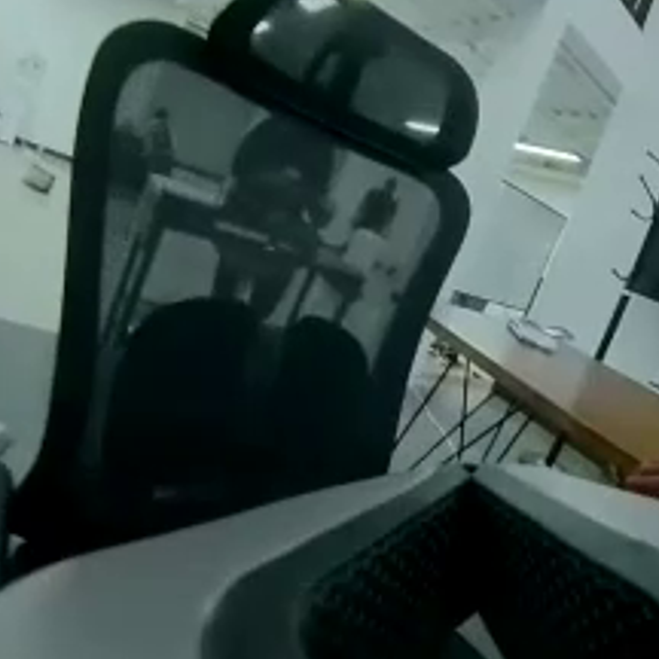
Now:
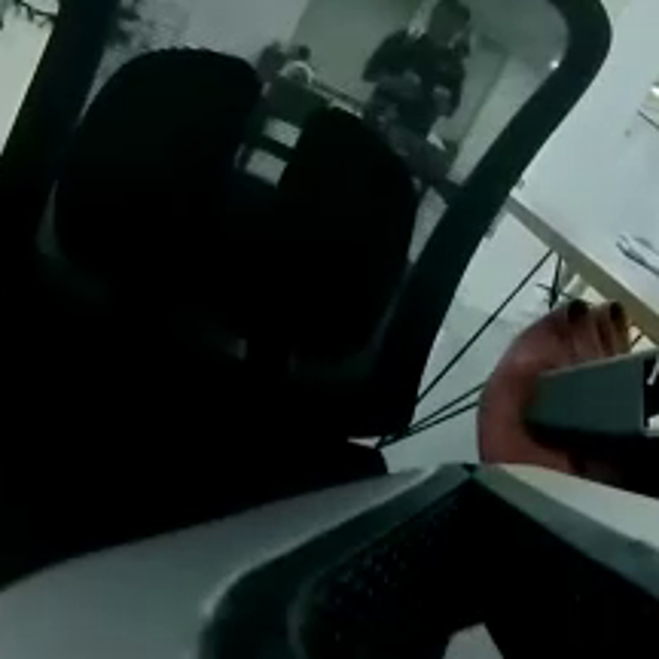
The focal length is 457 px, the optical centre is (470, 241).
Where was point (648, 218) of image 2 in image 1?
[517, 272]
